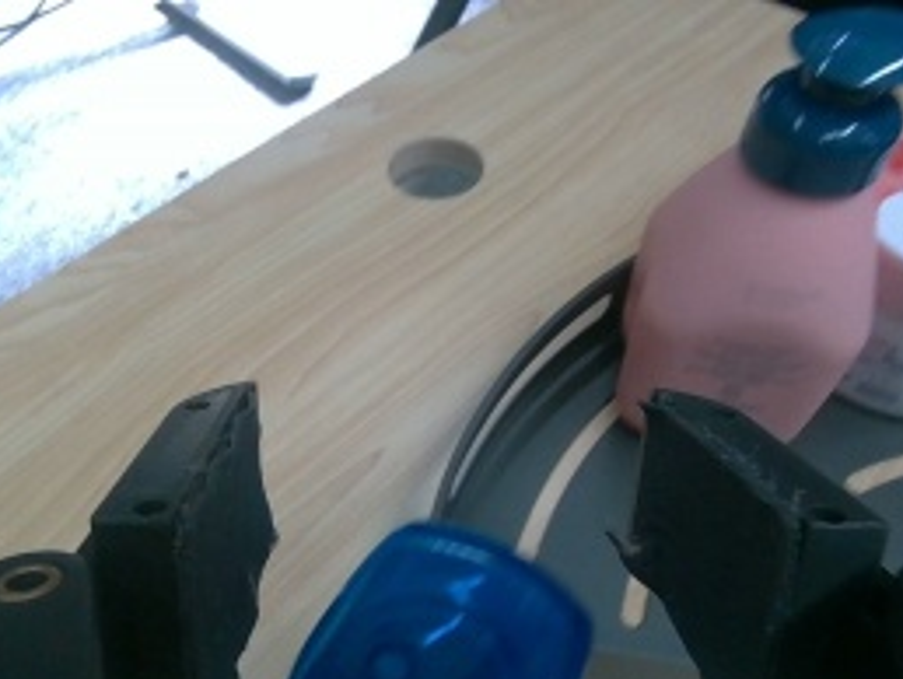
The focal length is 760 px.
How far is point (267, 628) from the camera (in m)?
0.27
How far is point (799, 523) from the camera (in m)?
0.07
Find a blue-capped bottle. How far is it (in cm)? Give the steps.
Pixel: (750, 306)
Edges: (700, 170), (878, 253)
Span in the image = √((878 - 700)² + (253 - 170)²) = 196 px
True span ≈ 5.7 cm
Distance from the camera = focal length × true span / span in the image = 760 × 5.7 / 196 = 22.1 cm
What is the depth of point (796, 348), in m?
0.23
